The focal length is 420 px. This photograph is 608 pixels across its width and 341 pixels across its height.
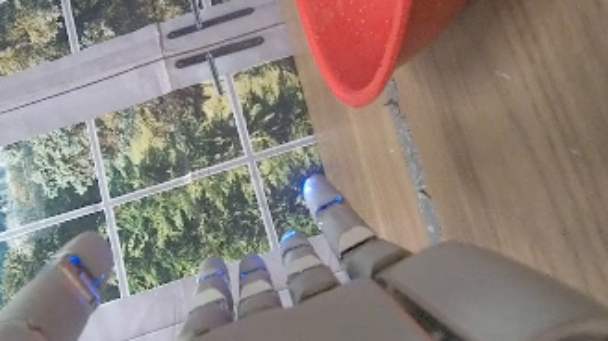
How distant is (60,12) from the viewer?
57.7 cm

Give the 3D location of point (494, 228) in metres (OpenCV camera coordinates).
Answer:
(0.086, 0.026, 0.208)

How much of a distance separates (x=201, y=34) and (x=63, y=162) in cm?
24.6

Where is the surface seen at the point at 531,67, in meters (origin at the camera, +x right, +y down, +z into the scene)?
(0.079, -0.033, 0.167)

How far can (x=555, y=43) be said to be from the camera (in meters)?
0.156

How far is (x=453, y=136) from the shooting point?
0.227 m

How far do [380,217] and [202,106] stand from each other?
301 mm

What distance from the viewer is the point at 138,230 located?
0.501m

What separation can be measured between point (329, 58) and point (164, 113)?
375 mm

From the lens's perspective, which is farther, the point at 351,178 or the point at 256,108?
the point at 256,108

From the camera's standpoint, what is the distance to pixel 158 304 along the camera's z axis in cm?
47.8

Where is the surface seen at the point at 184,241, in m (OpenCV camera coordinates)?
(-0.153, 0.083, 0.504)

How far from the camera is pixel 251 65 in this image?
0.576m

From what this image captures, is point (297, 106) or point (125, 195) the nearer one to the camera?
point (125, 195)

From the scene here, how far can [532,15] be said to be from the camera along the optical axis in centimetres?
16.2

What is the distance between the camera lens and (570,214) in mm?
162

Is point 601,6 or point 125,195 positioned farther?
point 125,195

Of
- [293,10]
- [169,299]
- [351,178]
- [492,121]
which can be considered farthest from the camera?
[293,10]

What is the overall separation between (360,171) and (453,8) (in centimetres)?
24.2

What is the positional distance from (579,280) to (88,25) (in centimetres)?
62.2

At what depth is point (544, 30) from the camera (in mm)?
159

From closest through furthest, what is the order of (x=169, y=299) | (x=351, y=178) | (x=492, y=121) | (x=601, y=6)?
(x=601, y=6)
(x=492, y=121)
(x=351, y=178)
(x=169, y=299)
